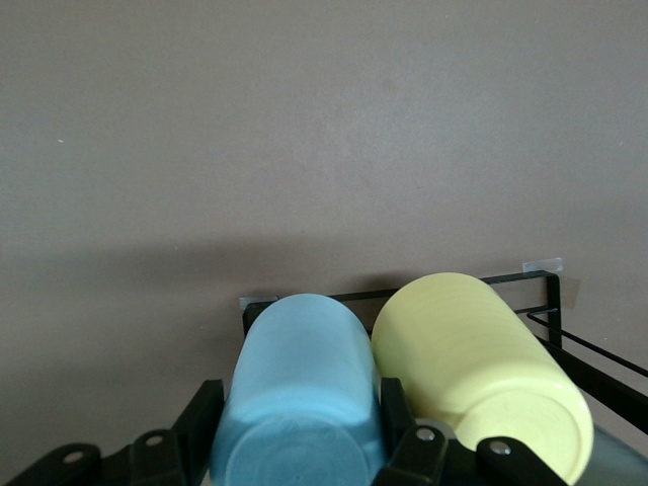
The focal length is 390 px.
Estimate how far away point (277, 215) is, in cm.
27.4
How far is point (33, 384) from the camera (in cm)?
27.6
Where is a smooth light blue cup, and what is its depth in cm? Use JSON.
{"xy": [300, 420], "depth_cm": 11.7}
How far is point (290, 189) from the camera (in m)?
0.273
